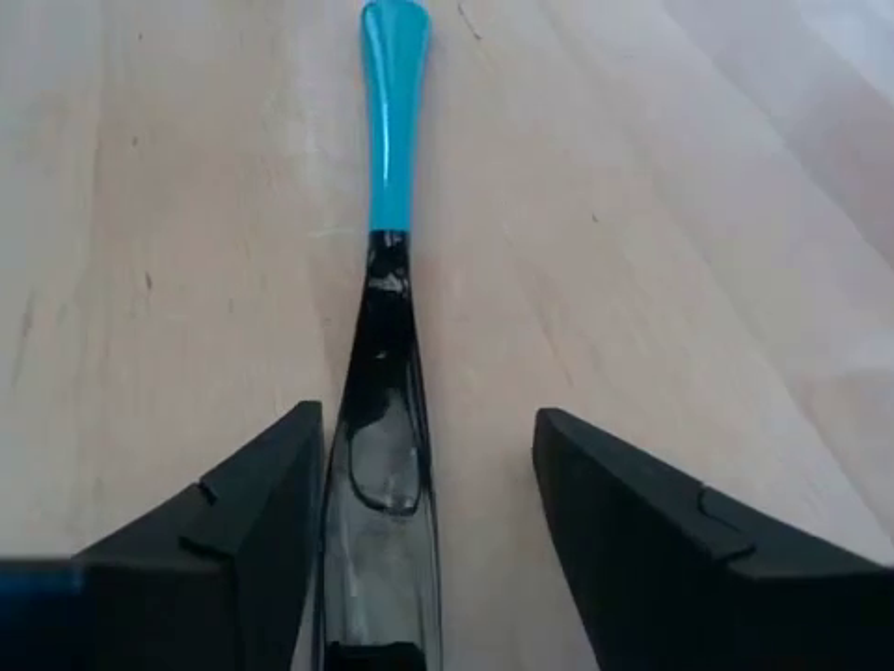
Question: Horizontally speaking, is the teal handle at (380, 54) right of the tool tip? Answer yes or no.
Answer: no

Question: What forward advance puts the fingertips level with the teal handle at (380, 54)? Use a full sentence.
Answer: The remaining forward travel before the fingers are even with the teal handle at (380, 54) is 5.5 cm.

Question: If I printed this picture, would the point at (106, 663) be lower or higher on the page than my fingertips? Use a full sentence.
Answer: The point at (106, 663) is lower in the picture.

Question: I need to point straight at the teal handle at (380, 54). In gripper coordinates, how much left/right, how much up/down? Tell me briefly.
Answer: You'd move 1.1 cm left and 6.7 cm up.

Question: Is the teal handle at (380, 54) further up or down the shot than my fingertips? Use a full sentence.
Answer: The teal handle at (380, 54) is further up in the shot.

